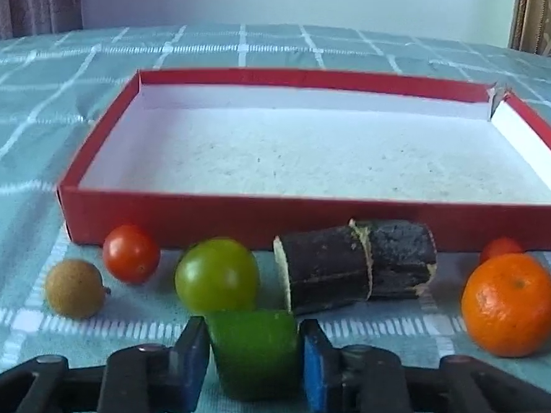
After swapping the green tomato at (x=218, y=272) with the red tomato at (x=132, y=255), is the green tomato at (x=218, y=272) on the left or right side of the red tomato at (x=132, y=255), as seen by the camera?

Left

To make space for a caption beside the red tomato at (x=132, y=255), away from the green tomato at (x=218, y=272), should the image be padded on the right or left edge?

Left

